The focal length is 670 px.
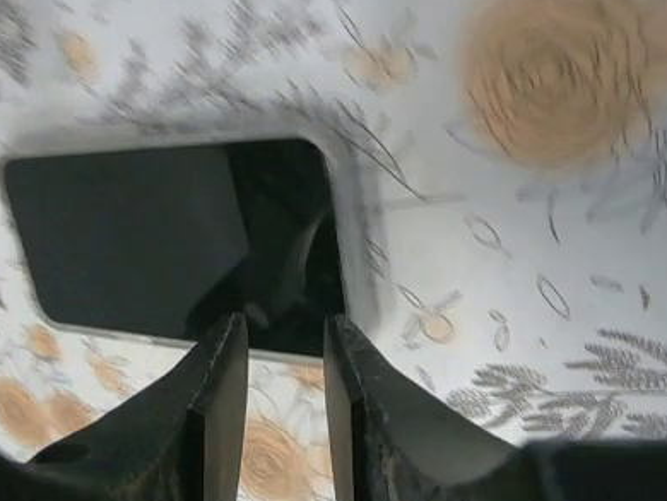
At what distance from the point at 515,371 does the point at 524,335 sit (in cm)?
1.2

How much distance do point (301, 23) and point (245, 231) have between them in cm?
6.4

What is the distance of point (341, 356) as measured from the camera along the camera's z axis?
0.376 ft

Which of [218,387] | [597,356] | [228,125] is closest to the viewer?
[218,387]

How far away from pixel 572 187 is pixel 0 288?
0.24 metres

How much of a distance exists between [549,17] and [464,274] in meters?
0.07

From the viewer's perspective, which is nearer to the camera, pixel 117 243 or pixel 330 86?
pixel 330 86

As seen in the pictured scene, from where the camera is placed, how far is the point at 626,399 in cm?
18.1

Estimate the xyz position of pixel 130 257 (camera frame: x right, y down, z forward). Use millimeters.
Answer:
(-72, 2, 234)

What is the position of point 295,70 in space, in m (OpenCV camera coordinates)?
(-0.011, -0.051, 0.189)

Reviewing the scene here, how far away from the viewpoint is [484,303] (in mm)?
190

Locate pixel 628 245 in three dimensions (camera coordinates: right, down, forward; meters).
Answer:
(0.072, -0.001, 0.167)

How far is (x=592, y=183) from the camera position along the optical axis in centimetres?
16.6

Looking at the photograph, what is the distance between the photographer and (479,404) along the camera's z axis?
0.20 meters

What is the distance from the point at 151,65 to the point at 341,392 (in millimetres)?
148

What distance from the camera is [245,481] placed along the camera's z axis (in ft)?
0.86

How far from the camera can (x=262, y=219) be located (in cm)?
20.1

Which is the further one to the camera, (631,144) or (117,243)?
(117,243)

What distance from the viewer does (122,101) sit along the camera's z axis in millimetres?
221

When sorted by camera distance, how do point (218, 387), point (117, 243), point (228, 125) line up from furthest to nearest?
point (117, 243), point (228, 125), point (218, 387)

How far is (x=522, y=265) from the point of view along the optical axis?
18.1cm

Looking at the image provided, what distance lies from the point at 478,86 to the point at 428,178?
1.10 inches

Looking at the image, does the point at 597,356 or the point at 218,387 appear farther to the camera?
the point at 597,356
